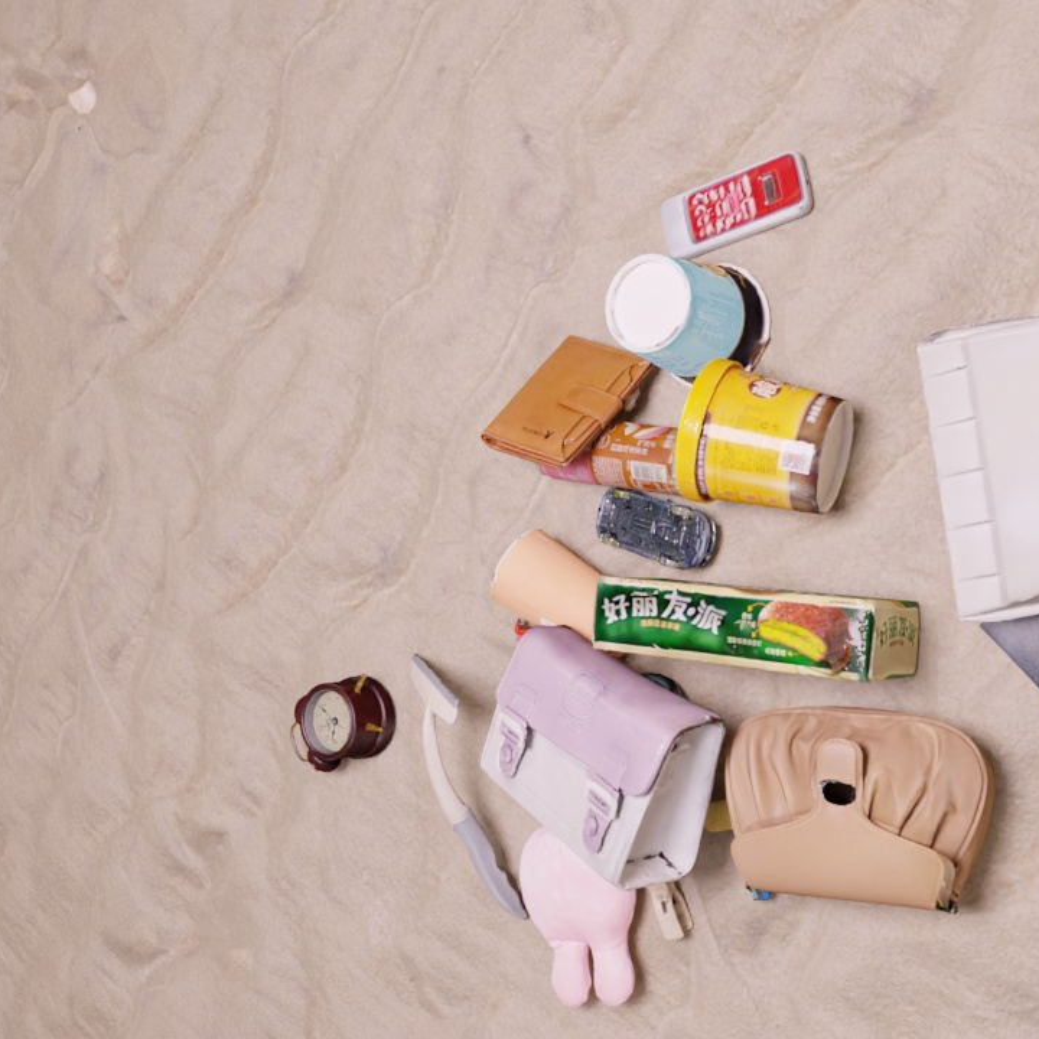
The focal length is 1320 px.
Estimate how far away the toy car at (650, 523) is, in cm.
114.9
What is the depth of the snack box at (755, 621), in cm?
105.6
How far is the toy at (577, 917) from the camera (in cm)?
116.0
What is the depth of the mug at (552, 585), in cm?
116.6
